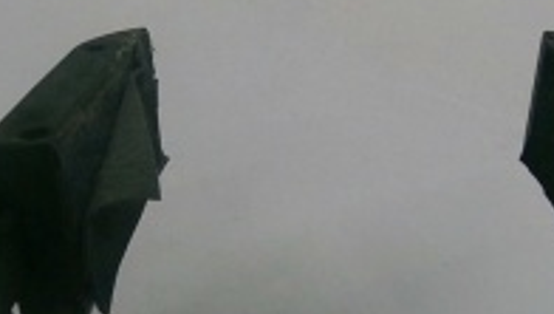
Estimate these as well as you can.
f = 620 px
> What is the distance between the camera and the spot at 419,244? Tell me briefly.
That's 16.2 centimeters.
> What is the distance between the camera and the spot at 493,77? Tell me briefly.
That's 20.9 centimeters.
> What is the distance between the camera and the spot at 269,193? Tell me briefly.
That's 16.9 centimeters.
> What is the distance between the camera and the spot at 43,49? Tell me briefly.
That's 20.0 centimeters.
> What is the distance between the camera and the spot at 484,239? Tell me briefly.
That's 16.4 centimeters.
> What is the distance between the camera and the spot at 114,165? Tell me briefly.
That's 9.2 centimeters.
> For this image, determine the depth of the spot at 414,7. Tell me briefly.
It's roughly 23.4 centimeters from the lens.
